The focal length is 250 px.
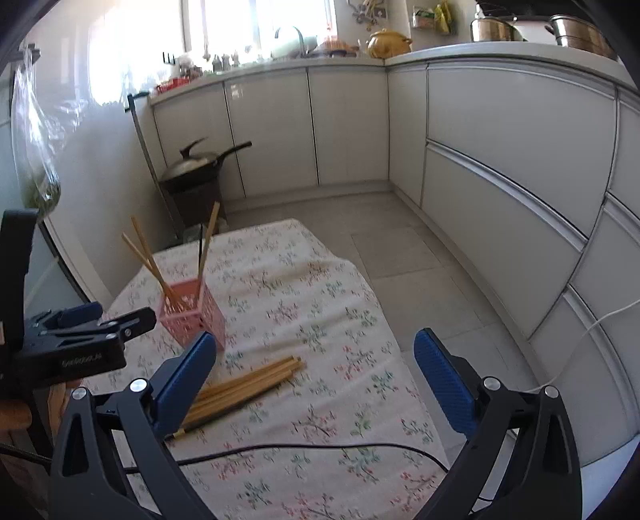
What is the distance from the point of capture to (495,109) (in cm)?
41.7

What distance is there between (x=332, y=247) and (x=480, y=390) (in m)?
0.953

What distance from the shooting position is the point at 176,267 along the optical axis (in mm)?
534

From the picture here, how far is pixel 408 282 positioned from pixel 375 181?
2.459ft

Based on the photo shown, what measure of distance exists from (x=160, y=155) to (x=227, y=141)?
37.9 cm

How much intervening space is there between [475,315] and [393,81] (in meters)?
1.085

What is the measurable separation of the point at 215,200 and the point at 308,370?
95.6 centimetres

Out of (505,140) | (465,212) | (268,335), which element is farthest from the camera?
(465,212)

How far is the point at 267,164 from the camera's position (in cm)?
119.1

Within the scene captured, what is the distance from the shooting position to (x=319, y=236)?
107.7 cm

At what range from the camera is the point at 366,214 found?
1205 mm

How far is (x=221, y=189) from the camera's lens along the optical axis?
4.039 feet

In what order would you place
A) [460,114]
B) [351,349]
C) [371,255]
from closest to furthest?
[351,349], [460,114], [371,255]

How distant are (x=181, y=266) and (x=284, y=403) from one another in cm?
41.6

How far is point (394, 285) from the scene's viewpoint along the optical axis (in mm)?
802

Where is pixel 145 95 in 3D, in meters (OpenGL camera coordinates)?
(-0.674, 0.672, -0.620)

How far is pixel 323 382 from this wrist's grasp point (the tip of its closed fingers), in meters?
0.217

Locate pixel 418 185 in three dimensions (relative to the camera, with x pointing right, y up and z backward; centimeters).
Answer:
(45.7, 35.5, -99.3)

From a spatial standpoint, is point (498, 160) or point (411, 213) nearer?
point (498, 160)

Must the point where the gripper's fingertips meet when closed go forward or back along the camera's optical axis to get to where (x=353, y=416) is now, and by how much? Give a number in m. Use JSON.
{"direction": "forward", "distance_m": 0.136}

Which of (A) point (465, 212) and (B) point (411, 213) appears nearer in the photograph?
(A) point (465, 212)

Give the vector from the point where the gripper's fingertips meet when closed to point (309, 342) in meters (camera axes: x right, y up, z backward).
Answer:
(-0.011, -0.081, -0.232)

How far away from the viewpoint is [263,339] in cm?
37.0

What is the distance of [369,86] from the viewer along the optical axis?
38.41 inches

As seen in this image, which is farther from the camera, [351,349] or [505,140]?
[505,140]

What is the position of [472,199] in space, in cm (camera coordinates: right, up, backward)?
(49.4, 20.6, -64.4)

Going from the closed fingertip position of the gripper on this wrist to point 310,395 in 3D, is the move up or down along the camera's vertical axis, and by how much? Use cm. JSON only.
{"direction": "down", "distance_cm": 13.6}
